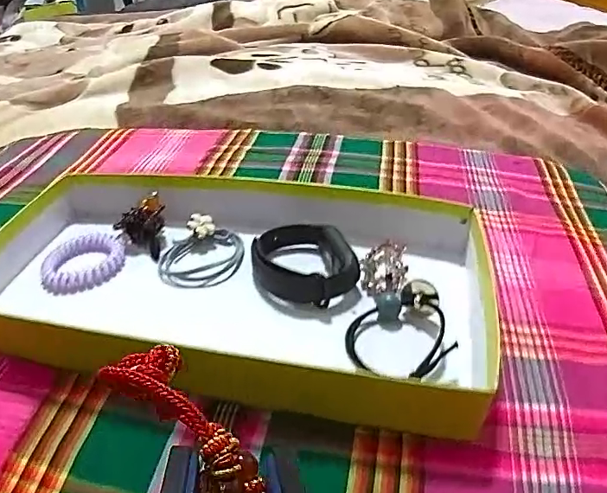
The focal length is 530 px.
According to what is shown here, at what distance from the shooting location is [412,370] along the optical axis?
0.241m

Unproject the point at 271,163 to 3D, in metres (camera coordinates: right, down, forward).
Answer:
(-0.025, -0.069, 0.434)

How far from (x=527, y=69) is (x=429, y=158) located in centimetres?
67.7

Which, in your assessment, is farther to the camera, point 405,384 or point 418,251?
point 418,251

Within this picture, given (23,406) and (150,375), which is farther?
(23,406)

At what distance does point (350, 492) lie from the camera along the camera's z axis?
0.188 meters

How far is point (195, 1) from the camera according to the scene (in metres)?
2.115

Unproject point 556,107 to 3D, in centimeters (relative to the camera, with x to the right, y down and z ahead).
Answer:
(43.0, -24.5, 81.0)

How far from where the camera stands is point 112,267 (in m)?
0.301

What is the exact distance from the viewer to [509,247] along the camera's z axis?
337mm

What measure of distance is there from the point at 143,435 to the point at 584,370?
219mm

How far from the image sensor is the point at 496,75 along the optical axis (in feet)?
3.029

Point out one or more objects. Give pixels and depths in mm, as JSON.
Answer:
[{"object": "brown blanket", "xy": [318, 69], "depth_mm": 845}]

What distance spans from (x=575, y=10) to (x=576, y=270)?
143.1 centimetres

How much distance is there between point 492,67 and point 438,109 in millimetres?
305

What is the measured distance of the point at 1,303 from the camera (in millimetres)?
280

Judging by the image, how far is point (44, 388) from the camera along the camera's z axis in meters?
0.227

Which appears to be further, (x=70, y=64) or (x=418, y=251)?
(x=70, y=64)
